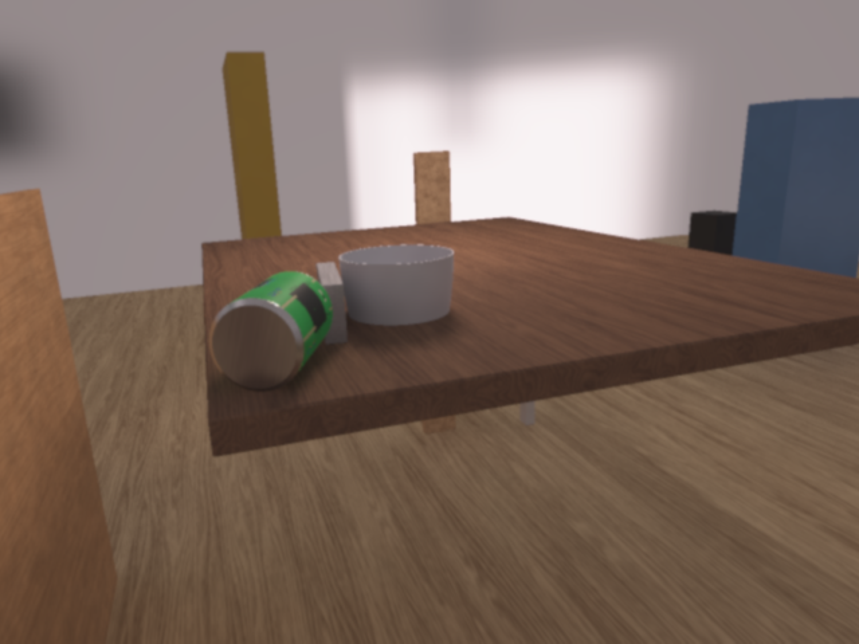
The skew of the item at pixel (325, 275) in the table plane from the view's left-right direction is 77 degrees.
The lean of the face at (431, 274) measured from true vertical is 3 degrees.
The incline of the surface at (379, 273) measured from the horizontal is 88 degrees.
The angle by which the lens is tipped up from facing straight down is 74 degrees.
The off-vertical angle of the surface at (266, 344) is 0 degrees.
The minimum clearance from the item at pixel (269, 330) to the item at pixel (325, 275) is 10 millimeters.
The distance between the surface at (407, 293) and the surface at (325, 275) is 84 millimeters.
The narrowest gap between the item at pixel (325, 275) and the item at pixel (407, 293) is 5 millimeters.
